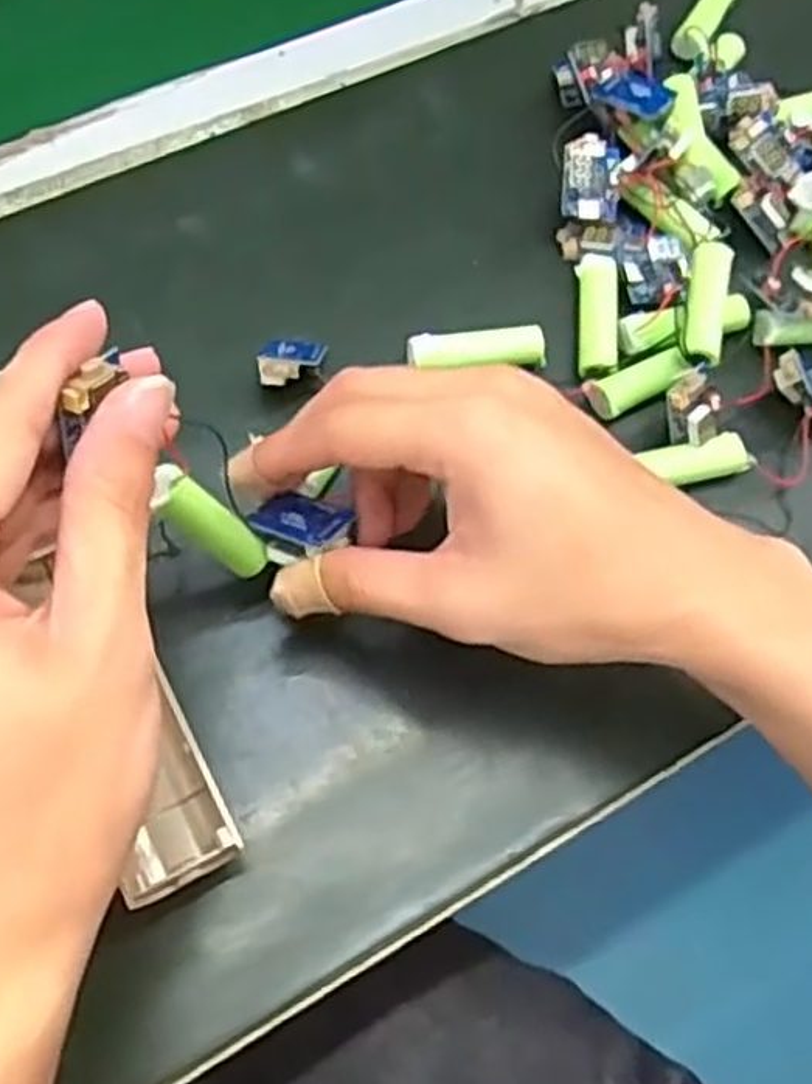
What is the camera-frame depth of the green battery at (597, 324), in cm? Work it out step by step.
Edges: (596, 253), (597, 376)
Real size across the view ≈ 4.6 cm
Apparent size = √((597 - 596)² + (376 - 253)²) = 123 px
Focal length ≈ 1020 px
Distance = focal length × real size / apparent size = 1020 × 4.6 / 123 = 38.1 cm
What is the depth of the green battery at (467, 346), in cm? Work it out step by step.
Edges: (406, 346), (545, 346)
Real size across the view ≈ 5.2 cm
Apparent size = 545 - 406 = 139 px
Distance = focal length × real size / apparent size = 1020 × 5.2 / 139 = 38.2 cm
